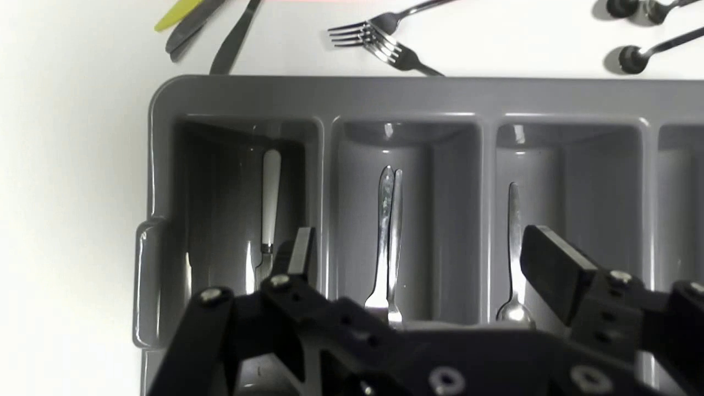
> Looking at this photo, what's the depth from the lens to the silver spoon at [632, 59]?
Approximately 375 millimetres.
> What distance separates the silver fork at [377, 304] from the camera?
The silver fork at [377, 304] sits about 378 millimetres away.
